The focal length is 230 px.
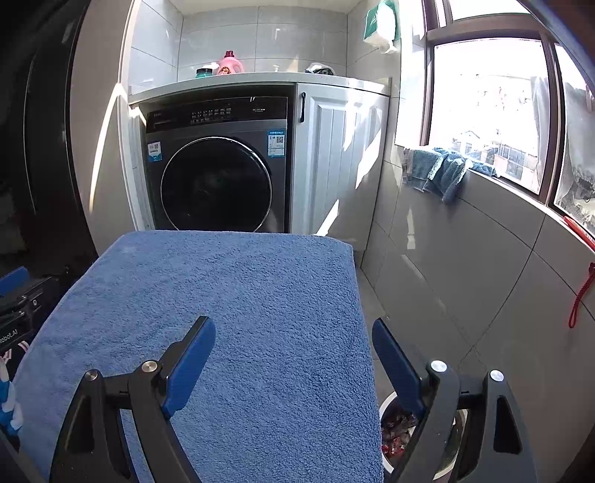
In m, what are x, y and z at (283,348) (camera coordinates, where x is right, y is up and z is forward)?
(-0.013, -0.115, 0.279)

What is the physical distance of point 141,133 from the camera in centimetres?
70.9

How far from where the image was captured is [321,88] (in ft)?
2.333

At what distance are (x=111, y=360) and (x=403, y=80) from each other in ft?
3.891

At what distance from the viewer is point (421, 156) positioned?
630 millimetres

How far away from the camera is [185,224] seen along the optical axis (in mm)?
920

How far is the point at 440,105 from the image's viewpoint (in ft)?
2.068

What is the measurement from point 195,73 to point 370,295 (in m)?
1.704

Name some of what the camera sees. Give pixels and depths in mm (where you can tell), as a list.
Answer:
- bright window (487, 108)
- red cord (580, 294)
- round white bin (387, 405): 375 mm

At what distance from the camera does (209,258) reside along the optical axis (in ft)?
1.423

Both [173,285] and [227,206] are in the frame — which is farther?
[227,206]

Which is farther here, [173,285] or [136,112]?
[136,112]

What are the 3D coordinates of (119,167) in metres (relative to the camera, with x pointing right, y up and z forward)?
(-0.709, 0.373, 0.677)

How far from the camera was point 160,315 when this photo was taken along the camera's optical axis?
0.305 meters

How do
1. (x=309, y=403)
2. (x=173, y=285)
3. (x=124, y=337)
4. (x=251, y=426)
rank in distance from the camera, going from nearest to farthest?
(x=251, y=426) < (x=309, y=403) < (x=124, y=337) < (x=173, y=285)

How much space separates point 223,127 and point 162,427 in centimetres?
90.3

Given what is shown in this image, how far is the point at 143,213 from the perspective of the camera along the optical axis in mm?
885

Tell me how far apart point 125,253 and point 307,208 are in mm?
765
